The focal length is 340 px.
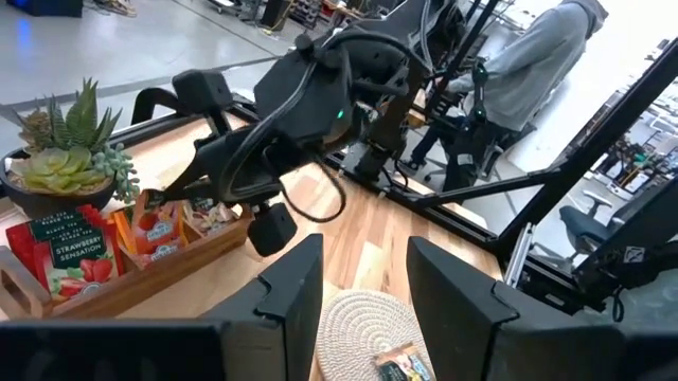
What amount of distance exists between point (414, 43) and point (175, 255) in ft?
1.086

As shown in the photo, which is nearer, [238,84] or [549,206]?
[549,206]

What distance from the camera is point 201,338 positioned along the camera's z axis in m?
0.034

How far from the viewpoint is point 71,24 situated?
281.3cm

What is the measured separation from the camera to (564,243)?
3098 millimetres

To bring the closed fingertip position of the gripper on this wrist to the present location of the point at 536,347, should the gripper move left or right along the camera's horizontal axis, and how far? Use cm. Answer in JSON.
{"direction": "right", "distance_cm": 1.8}

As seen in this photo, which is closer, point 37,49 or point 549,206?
point 549,206

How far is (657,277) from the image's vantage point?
0.737 metres

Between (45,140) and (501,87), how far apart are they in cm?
194.5

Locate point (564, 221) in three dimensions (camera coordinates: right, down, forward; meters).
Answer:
(1.938, 0.243, 2.965)

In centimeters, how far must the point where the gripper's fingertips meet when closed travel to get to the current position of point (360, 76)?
23.1

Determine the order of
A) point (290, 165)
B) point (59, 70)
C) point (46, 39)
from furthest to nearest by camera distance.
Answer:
point (46, 39) → point (59, 70) → point (290, 165)

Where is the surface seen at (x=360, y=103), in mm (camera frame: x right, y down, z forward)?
(18, -85, 323)

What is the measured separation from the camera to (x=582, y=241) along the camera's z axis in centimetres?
280.7

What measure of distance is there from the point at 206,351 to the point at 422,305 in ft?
0.228

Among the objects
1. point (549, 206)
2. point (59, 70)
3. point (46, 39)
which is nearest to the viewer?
point (549, 206)

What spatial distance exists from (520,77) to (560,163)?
1.309 m

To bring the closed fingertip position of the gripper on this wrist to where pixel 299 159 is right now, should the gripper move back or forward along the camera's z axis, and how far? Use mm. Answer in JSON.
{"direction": "forward", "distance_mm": 206}

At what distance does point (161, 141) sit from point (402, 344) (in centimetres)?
50.3

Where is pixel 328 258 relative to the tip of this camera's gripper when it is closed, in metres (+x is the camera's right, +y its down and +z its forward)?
(-0.030, 0.082, 0.425)

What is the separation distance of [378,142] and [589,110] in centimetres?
460.0

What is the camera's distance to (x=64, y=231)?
297 millimetres

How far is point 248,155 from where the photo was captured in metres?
0.278

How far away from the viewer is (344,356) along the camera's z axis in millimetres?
398

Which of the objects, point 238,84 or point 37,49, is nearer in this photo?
point 37,49

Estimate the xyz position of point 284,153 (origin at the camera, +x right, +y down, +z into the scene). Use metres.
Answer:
(-0.052, -0.036, 0.312)

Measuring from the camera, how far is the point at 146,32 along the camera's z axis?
343.4 centimetres
